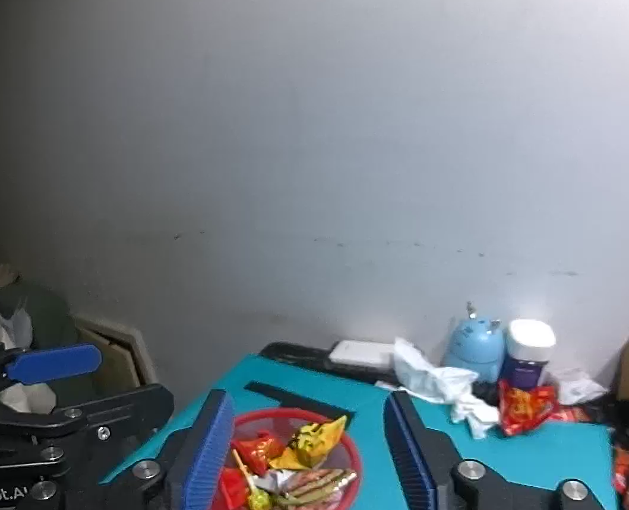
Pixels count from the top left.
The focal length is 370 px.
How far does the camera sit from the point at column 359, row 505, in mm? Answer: ~320 mm
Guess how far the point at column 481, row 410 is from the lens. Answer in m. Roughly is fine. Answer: ~0.40 m
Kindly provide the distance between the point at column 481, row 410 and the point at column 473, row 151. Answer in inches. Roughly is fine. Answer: ~13 in
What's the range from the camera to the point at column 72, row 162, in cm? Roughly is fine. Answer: ~79 cm
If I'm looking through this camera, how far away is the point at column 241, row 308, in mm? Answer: ~693 mm
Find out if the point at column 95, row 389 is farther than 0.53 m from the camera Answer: yes
